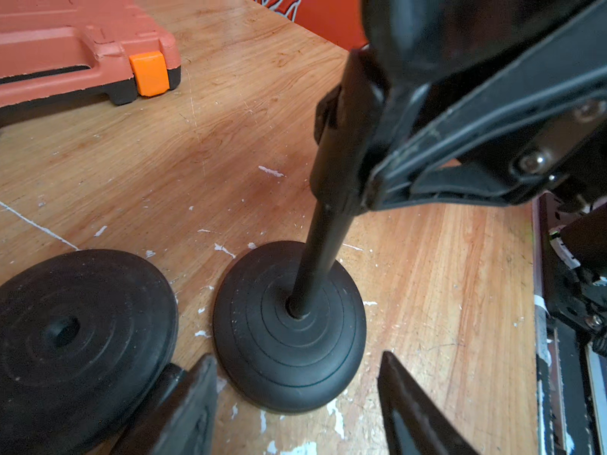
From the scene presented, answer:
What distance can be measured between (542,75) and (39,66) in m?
0.37

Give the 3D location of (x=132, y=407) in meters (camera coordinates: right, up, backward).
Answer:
(-0.094, -0.092, -0.141)

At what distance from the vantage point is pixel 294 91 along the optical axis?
382 millimetres

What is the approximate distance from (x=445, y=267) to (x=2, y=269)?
0.36 metres

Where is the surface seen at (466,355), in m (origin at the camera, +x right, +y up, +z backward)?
(0.134, -0.099, -0.218)

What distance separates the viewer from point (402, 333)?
215 mm

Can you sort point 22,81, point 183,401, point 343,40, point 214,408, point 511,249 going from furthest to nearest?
point 343,40, point 511,249, point 22,81, point 214,408, point 183,401

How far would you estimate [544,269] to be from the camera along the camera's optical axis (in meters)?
0.30

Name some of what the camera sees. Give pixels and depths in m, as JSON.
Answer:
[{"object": "thin black pole", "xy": [316, 253], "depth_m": 0.118}]

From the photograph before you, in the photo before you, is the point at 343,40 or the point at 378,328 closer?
the point at 378,328

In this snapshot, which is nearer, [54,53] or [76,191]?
[76,191]

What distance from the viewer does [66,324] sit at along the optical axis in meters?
0.15

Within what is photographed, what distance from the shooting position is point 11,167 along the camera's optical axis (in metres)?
0.21

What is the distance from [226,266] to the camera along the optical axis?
20.9 cm

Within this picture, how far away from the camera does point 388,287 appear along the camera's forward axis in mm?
235

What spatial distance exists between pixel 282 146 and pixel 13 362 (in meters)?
0.27

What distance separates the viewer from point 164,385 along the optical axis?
147 millimetres

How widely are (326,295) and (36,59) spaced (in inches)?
13.17
